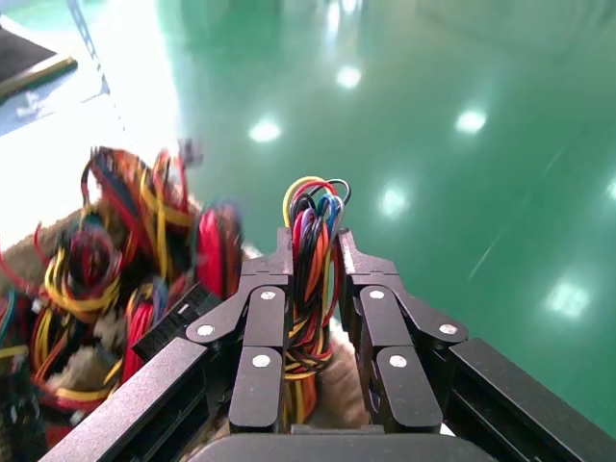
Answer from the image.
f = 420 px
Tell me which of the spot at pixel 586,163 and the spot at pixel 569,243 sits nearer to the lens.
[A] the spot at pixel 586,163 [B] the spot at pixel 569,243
[B] the spot at pixel 569,243
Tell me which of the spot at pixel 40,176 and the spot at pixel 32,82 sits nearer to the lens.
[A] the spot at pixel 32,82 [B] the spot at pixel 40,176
[B] the spot at pixel 40,176
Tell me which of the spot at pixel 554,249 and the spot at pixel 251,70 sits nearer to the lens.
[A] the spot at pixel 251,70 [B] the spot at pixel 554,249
[B] the spot at pixel 554,249
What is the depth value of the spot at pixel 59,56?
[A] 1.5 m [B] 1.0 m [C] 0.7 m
[A] 1.5 m
